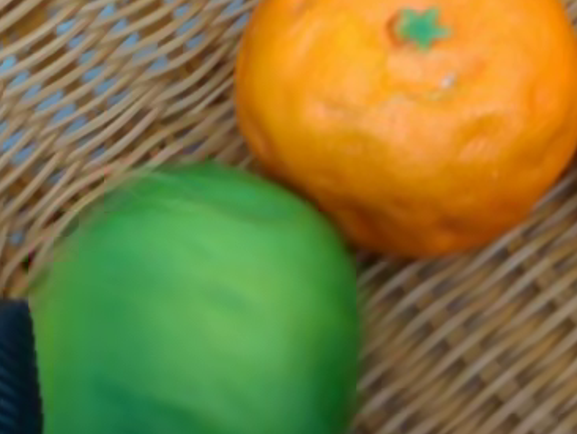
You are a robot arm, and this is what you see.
offset to the green fruit, gripper frame: Left 22 mm, down 20 mm and forward 25 mm.
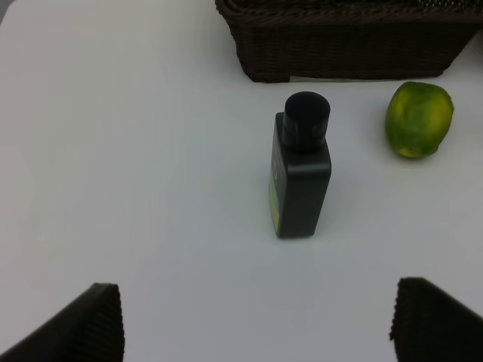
offset to the dark brown basket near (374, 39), gripper frame: Right 132 mm, up 26 mm and forward 391 mm.
